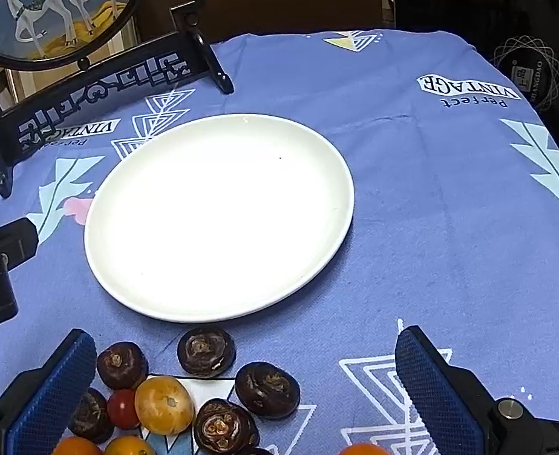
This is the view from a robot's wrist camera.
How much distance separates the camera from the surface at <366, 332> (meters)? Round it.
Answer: Estimated at 0.27 meters.
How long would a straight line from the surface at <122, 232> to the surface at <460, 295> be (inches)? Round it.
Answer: Estimated: 12 inches.
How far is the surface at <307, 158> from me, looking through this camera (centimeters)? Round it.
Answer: Approximately 38 centimeters.
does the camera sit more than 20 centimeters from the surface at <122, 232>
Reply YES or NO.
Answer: YES
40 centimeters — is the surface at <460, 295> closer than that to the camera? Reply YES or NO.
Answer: YES
